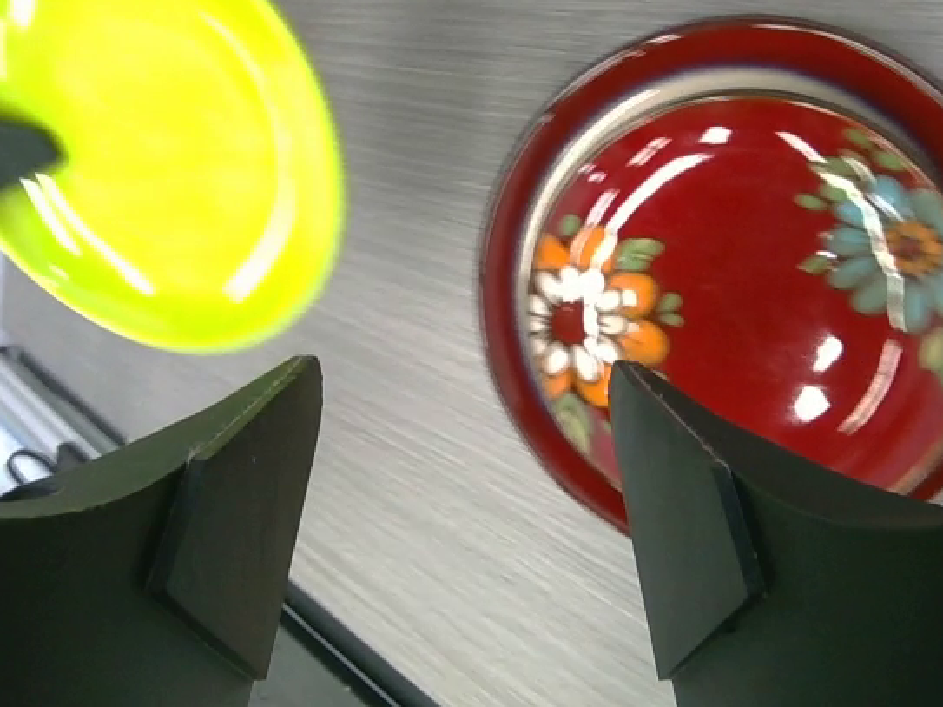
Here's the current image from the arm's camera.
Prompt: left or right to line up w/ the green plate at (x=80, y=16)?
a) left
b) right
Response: a)

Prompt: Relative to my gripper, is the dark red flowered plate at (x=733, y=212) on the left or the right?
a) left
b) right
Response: b)

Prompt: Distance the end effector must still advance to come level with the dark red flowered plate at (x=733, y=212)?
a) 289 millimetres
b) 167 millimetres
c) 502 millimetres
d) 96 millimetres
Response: d)

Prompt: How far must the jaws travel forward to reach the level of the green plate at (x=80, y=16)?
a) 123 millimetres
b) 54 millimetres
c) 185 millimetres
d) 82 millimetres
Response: a)

